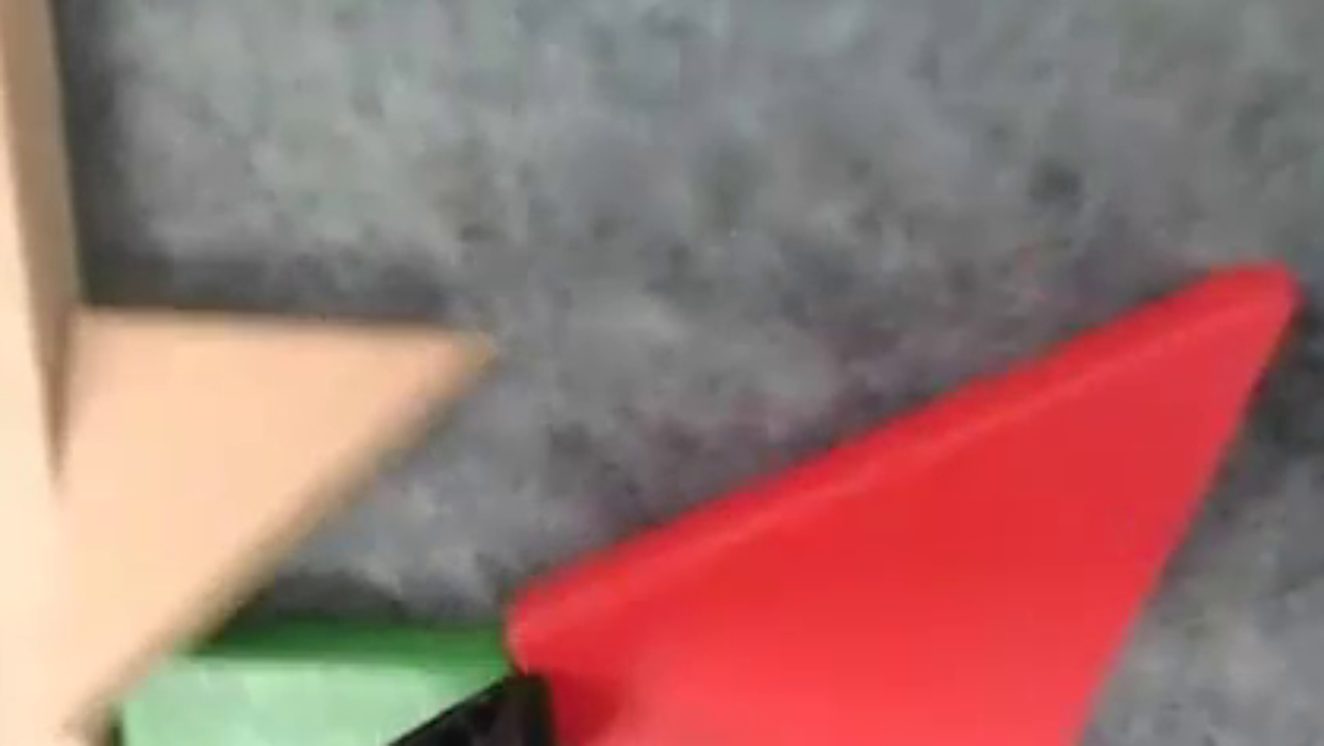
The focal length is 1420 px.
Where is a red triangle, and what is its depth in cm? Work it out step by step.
Position in the image: (829, 681)
Edge pixels: (666, 525), (1075, 739)
Apparent span = √((1075 − 666)² + (739 − 525)²) = 462 px
Physical span ≈ 3.9 cm
Depth = focal length × physical span / apparent span = 1420 × 3.9 / 462 = 12.0 cm
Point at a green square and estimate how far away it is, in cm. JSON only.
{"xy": [238, 728], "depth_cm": 12.3}
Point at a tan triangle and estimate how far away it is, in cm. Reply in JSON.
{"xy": [219, 428], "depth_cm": 11.5}
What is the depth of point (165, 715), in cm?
12.3
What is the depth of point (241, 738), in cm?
12.4
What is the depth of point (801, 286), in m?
0.116
